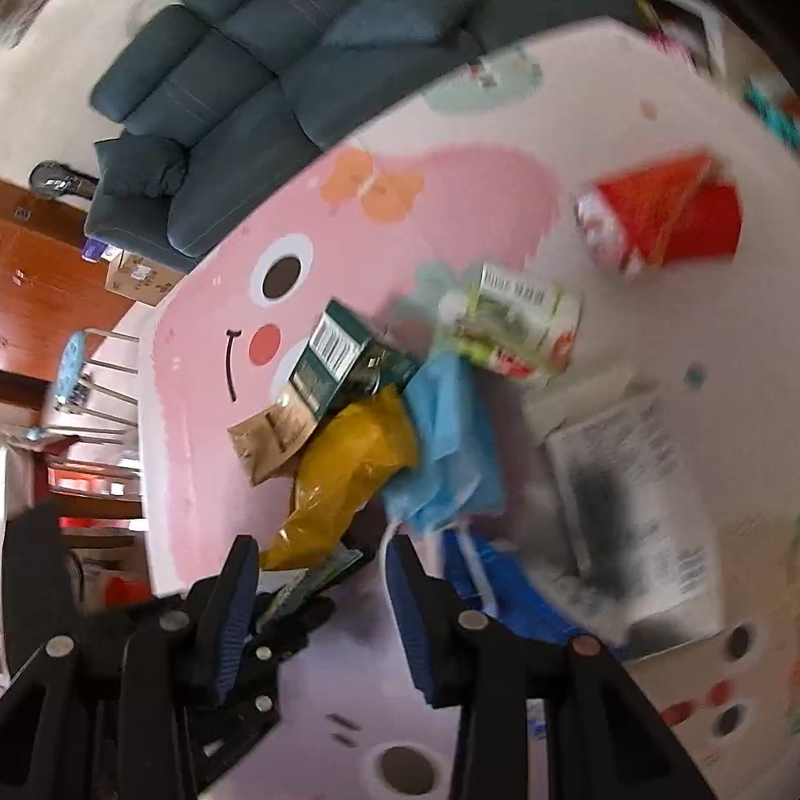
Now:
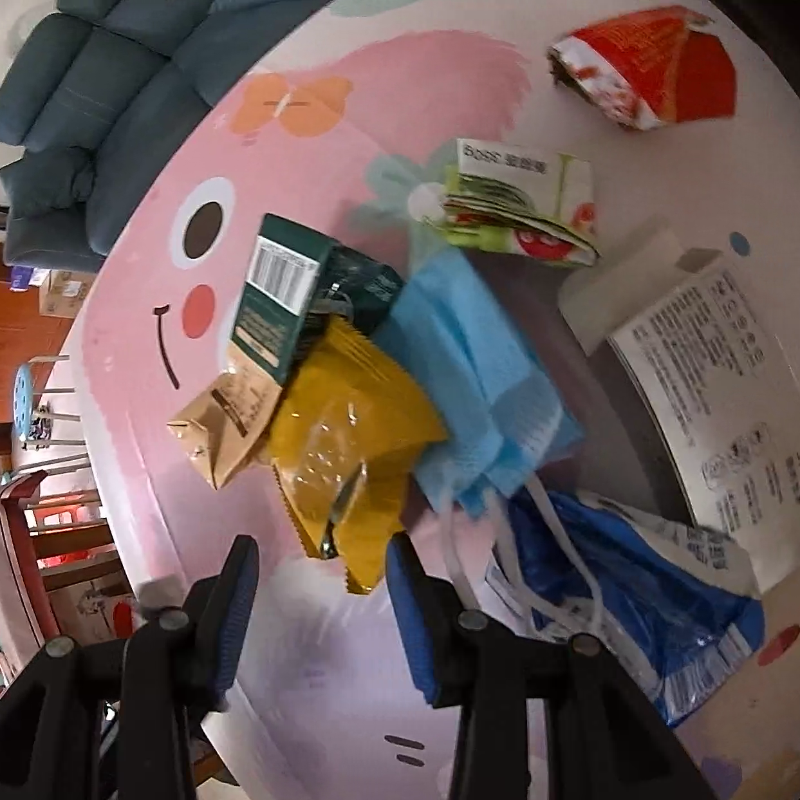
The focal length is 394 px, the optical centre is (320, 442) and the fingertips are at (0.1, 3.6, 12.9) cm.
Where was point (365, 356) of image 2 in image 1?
[378, 417]
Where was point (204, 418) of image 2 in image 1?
[257, 432]
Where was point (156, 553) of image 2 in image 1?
[180, 533]
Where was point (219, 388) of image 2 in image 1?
[272, 413]
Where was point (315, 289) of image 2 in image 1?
[354, 365]
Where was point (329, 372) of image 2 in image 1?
[350, 425]
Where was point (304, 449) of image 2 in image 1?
[319, 475]
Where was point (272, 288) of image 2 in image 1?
[325, 356]
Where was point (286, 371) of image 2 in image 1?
[322, 414]
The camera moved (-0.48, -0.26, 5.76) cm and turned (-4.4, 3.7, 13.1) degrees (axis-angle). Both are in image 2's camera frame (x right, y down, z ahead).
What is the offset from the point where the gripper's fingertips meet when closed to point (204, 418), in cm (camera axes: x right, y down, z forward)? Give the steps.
In image 1: (257, 432)
Lens distortion: too large to triangulate
Depth by eye: about 14.6 cm
Right of the camera = (x - centre x) * depth / focal length = (204 - 320) * 14.6 / 394 = -4.3 cm
Down from the camera = (y - centre y) * depth / focal length = (418 - 442) * 14.6 / 394 = -0.9 cm
Offset = (right, down, depth) - fingertips = (-4.3, -0.9, 14.6) - (0.1, 3.6, 12.9) = (-4.4, -4.5, 1.7) cm
Would closing now pinch that exact spot? no
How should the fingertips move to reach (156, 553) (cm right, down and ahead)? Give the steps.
In image 1: (180, 533)
Lens distortion: too large to triangulate
Depth by eye: about 25.8 cm
Right of the camera: about -11.9 cm
Down from the camera: about 8.0 cm
Offset = (right, down, depth) - fingertips = (-11.9, 8.0, 25.8) - (0.1, 3.6, 12.9) = (-12.0, 4.4, 12.9) cm
Would closing now pinch that exact spot? no
